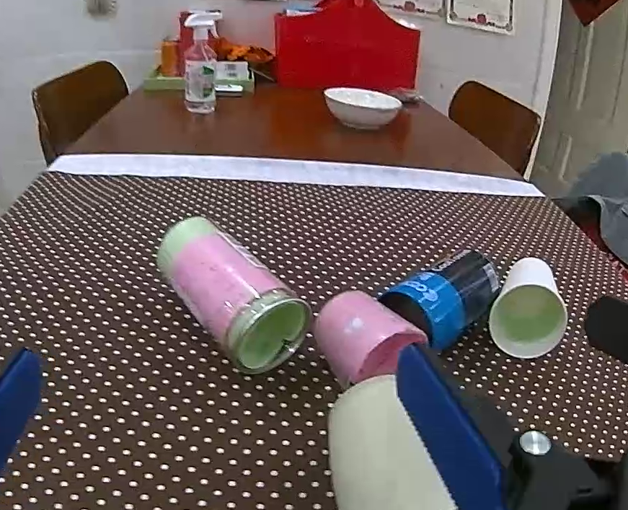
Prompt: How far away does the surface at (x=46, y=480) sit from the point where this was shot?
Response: 21.6 centimetres

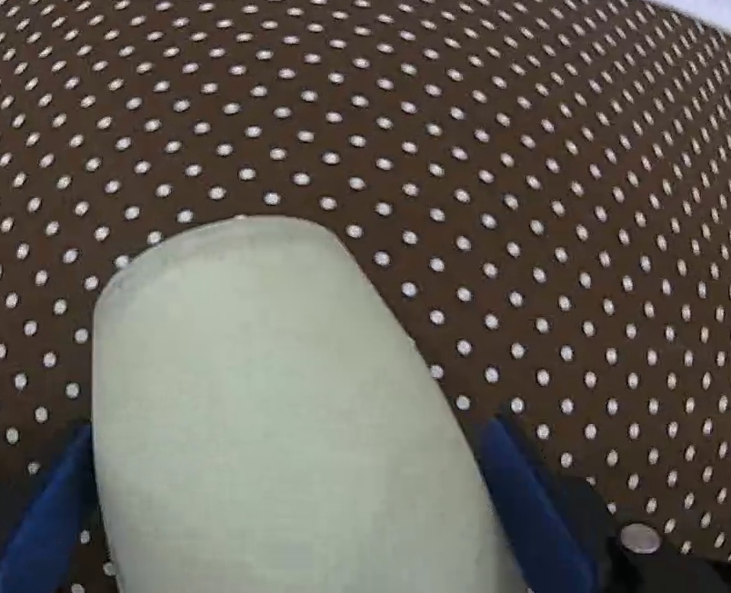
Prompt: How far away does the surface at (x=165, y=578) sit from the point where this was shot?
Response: 8.8 centimetres

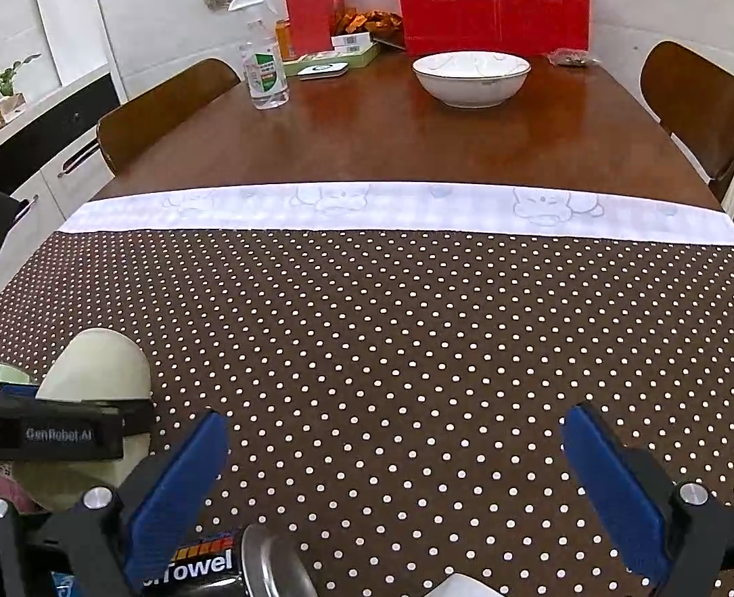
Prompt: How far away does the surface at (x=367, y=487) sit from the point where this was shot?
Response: 19.5 centimetres

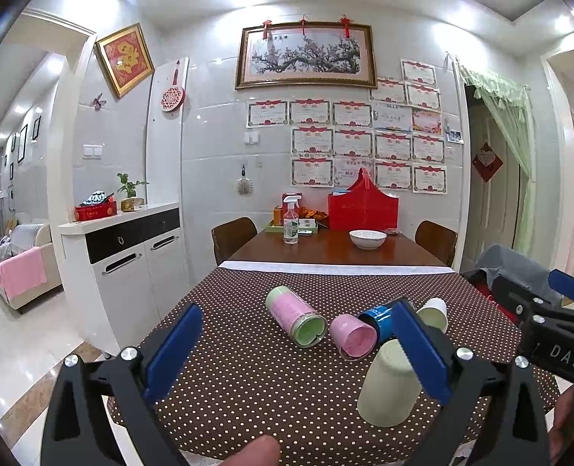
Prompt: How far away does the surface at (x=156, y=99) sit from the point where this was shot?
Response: 149.2 centimetres

